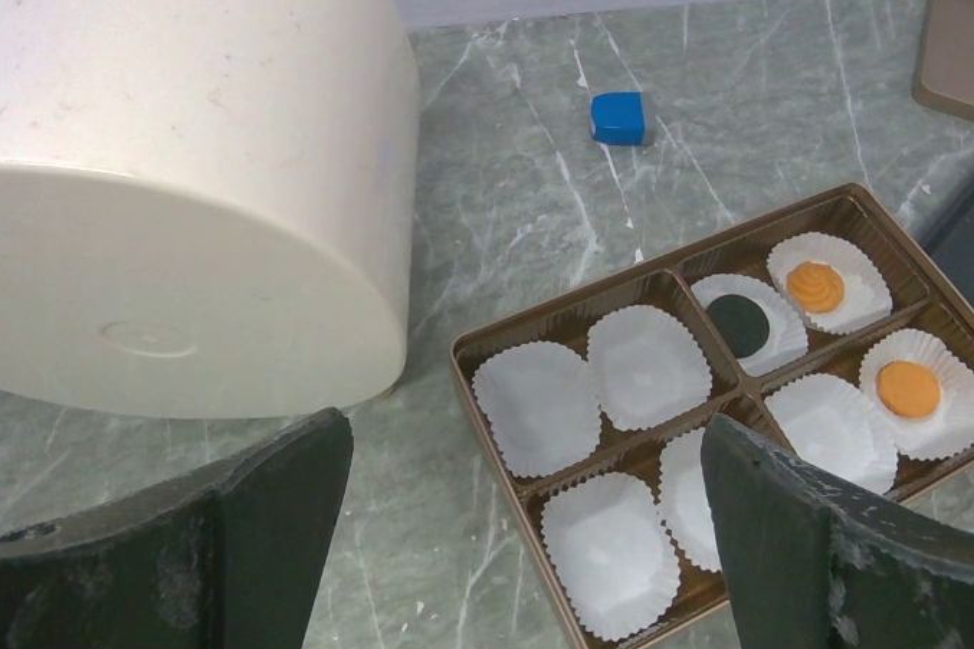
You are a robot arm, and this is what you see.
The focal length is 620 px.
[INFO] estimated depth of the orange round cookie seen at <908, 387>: 0.421 m
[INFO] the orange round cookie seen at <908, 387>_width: 0.042 m
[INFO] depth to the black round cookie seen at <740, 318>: 0.438 m
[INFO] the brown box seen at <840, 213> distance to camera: 0.452 m
